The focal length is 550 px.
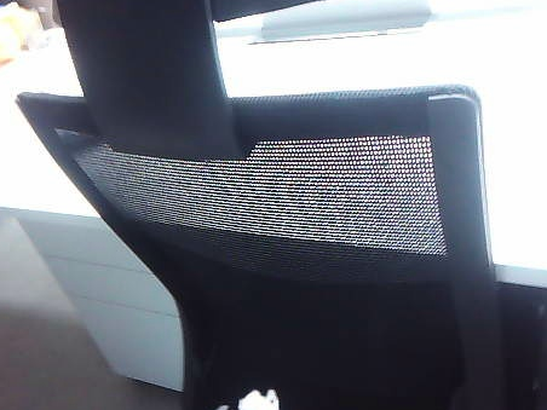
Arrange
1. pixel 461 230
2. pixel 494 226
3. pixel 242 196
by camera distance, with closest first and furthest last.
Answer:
1. pixel 461 230
2. pixel 242 196
3. pixel 494 226

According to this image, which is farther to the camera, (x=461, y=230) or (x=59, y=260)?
(x=59, y=260)

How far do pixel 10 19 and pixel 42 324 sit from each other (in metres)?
0.928

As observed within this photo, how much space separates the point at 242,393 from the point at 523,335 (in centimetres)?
38.7

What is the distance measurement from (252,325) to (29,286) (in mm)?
1510

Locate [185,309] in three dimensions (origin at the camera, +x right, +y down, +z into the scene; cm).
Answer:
(-12.2, 14.5, 77.2)

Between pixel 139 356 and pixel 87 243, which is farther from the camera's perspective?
pixel 139 356

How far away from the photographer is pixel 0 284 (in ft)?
6.643

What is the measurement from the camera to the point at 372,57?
978 mm

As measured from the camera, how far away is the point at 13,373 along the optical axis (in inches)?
64.94

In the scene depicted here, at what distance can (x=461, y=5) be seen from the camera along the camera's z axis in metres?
1.053

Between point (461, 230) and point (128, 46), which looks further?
point (461, 230)

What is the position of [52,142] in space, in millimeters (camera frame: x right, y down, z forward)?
(-228, -65, 577)

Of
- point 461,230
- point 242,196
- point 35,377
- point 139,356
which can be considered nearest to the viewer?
point 461,230

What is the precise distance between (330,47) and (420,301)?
638mm

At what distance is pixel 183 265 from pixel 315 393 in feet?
0.797

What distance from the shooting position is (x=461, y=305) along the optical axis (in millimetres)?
522

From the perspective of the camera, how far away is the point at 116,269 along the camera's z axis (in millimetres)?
1133

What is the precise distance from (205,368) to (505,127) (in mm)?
529

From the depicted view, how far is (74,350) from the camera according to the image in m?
1.657

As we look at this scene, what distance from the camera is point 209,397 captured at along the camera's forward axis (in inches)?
31.85

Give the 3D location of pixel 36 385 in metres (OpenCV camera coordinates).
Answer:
(-0.667, 0.509, 1.583)

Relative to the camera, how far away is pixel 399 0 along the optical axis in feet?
3.485
